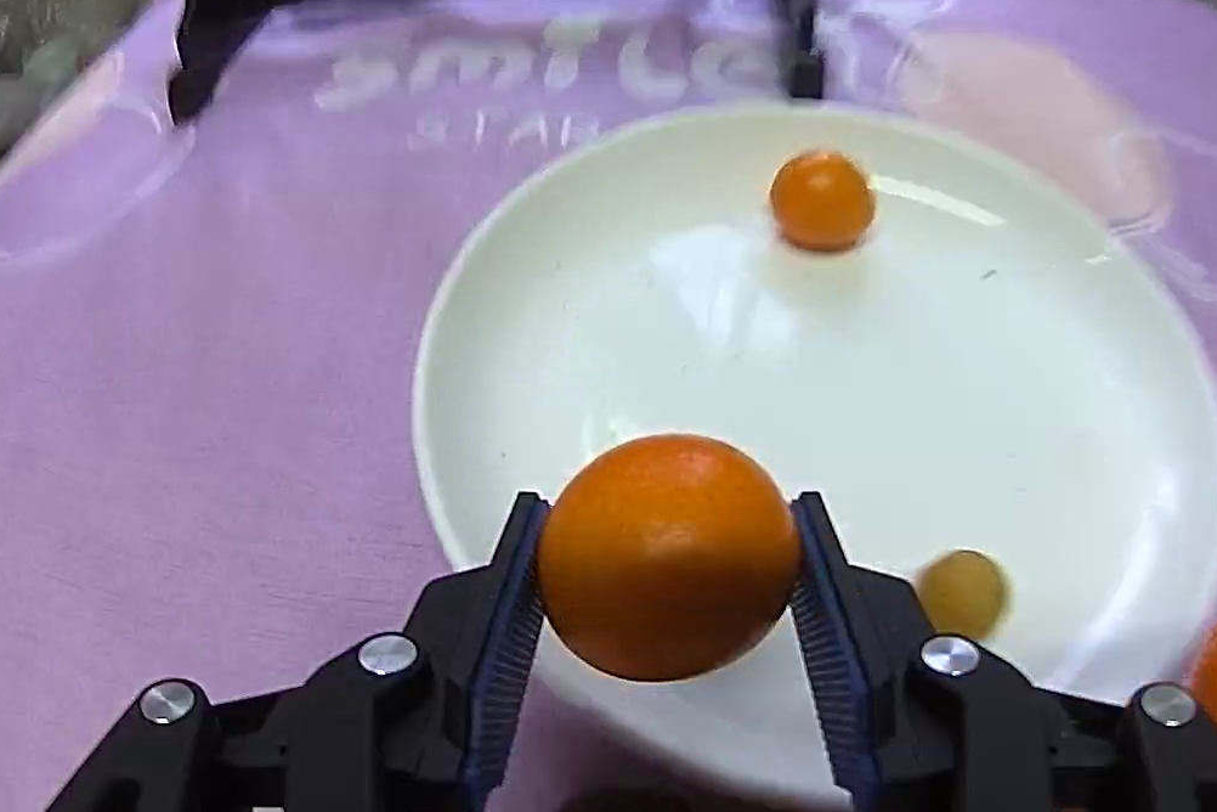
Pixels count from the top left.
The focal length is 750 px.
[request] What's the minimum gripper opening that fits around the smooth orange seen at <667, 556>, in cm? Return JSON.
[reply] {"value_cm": 3.8}
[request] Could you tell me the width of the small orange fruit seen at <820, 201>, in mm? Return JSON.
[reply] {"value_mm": 40}
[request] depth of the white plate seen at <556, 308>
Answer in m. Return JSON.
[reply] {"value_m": 0.249}
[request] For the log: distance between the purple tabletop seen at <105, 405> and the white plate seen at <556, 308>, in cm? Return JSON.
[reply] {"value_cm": 17.8}
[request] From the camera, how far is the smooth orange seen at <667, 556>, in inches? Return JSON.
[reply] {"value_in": 3.8}
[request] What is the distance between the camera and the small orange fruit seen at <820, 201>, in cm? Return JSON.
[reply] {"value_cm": 26.4}
